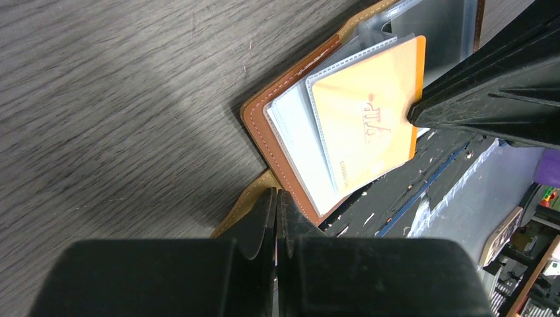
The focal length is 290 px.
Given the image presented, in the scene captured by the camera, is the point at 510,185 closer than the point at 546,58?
No

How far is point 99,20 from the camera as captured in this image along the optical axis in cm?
8.5

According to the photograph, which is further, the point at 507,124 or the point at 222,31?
the point at 507,124

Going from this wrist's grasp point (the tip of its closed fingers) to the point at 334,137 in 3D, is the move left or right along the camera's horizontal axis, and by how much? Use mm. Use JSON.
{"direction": "right", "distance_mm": 30}

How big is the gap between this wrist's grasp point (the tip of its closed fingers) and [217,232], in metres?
0.034

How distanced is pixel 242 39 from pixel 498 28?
26.2cm

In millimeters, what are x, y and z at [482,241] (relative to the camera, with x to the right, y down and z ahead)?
(368, 149, 513)

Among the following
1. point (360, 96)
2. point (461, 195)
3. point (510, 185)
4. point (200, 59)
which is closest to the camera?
point (200, 59)

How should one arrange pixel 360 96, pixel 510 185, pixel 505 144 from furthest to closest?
1. pixel 510 185
2. pixel 505 144
3. pixel 360 96

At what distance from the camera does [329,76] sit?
0.120m

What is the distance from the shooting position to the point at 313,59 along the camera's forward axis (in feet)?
0.426

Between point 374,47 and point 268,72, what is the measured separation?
4.7 centimetres

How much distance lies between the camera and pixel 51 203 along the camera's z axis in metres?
0.094

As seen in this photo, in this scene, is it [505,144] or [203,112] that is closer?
[203,112]

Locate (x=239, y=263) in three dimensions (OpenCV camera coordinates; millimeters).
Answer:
(-6, 15, 41)

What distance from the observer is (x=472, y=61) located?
0.136 m

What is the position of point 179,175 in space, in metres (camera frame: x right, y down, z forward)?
(-0.041, 0.007, 0.118)

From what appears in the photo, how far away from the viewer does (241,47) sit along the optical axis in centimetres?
11.5

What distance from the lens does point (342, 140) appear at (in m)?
0.145

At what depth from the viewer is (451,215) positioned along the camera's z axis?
35.2 centimetres

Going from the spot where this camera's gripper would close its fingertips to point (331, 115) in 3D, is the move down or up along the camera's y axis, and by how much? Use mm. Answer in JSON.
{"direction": "up", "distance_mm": 39}

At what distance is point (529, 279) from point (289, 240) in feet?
10.205

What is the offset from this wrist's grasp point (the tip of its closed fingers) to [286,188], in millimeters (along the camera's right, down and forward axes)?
(7, -3, 2)

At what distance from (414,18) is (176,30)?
0.432 feet

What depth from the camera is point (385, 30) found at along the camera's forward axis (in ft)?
0.490

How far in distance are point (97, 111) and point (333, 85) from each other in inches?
3.53

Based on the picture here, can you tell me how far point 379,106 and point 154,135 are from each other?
4.02 inches
